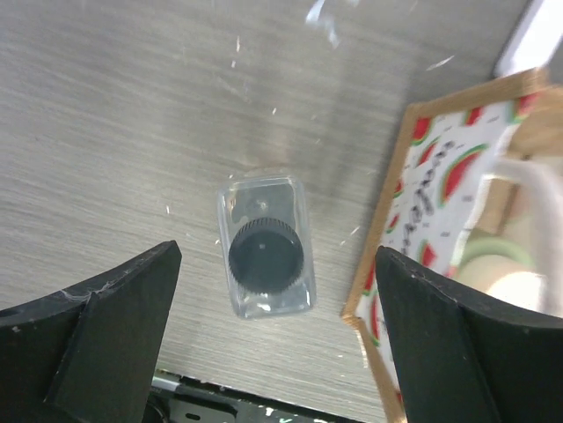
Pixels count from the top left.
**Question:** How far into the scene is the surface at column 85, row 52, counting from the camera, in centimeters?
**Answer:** 31.1 cm, roughly.

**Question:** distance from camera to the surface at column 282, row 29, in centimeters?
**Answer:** 31.2 cm or so.

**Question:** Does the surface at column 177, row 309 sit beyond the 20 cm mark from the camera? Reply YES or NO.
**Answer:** YES.

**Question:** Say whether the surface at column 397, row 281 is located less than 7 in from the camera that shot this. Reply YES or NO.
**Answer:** YES.

